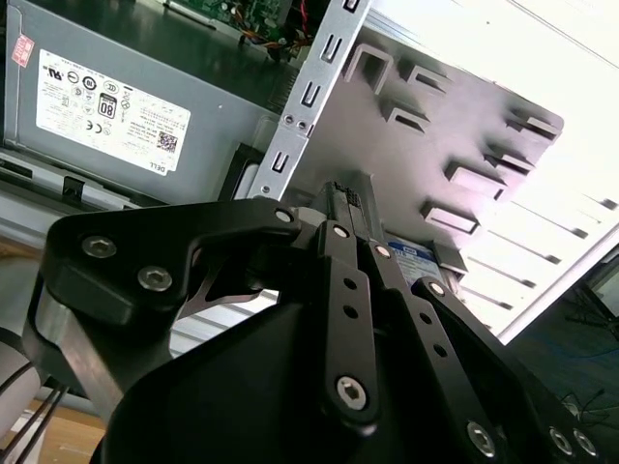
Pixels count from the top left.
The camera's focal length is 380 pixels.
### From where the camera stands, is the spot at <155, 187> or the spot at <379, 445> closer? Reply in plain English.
Going with the spot at <379, 445>.

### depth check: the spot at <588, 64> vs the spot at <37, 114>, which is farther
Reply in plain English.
The spot at <588, 64> sits farther back.

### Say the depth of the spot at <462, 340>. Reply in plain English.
Maybe 10.6 cm.

